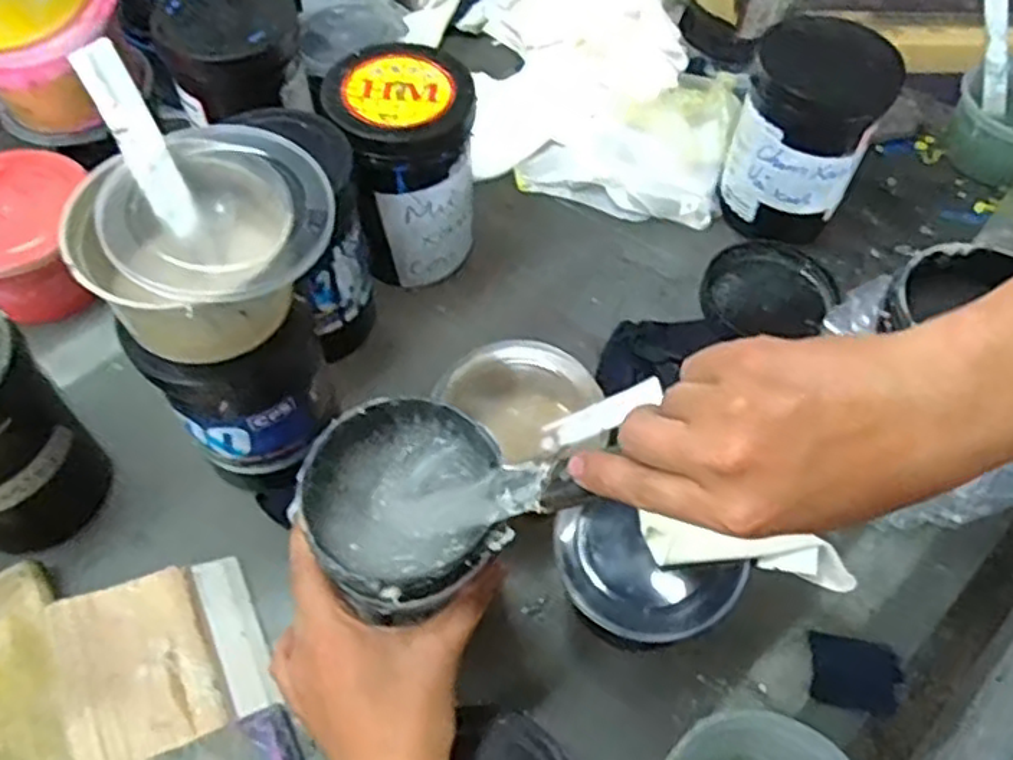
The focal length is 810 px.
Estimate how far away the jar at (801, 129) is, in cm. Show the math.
Edges: (845, 18), (785, 242)
True size ≈ 19.9 cm
Size in the image = √((845 - 785)² + (242 - 18)²) = 232 px
Distance = focal length × true size / size in the image = 810 × 19.9 / 232 = 69.5 cm
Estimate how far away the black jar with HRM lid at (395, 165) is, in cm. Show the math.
Edges: (373, 45), (447, 277)
True size ≈ 19.7 cm
Size in the image = √((447 - 373)² + (277 - 45)²) = 244 px
Distance = focal length × true size / size in the image = 810 × 19.7 / 244 = 65.4 cm
